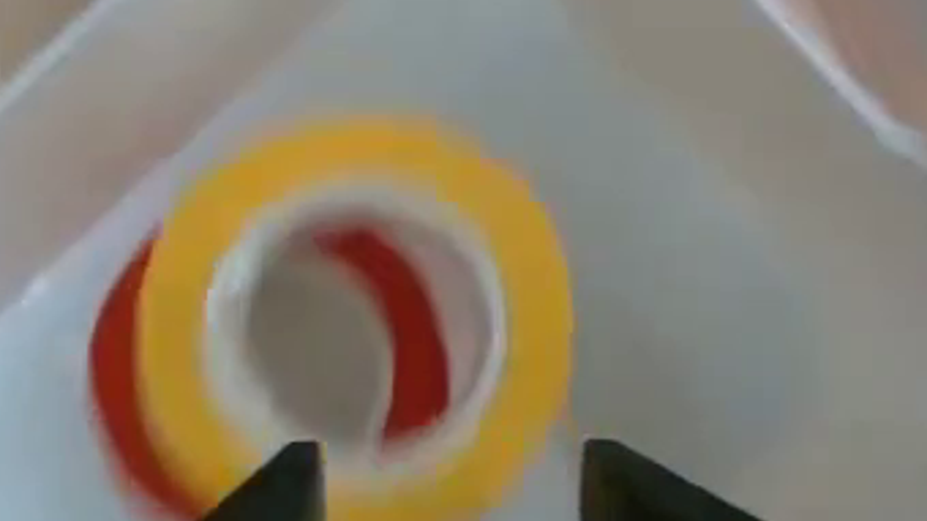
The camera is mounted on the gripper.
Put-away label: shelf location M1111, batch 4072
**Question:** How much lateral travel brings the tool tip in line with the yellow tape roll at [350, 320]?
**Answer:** Left by 1.9 cm

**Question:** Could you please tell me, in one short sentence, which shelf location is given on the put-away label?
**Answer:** The shelf location is M1111.

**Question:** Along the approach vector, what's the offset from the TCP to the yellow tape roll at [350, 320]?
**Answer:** 7.0 cm

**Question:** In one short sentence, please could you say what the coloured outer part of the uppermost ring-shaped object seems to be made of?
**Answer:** It seems to be made of wound tape.

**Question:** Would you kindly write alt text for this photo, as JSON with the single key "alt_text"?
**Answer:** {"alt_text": "Blurry close-up of a yellow roll of tape resting over a red one on a pale surface, with dark gripper tips at the bottom edge."}

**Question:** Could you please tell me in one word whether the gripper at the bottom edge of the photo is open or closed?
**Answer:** Open

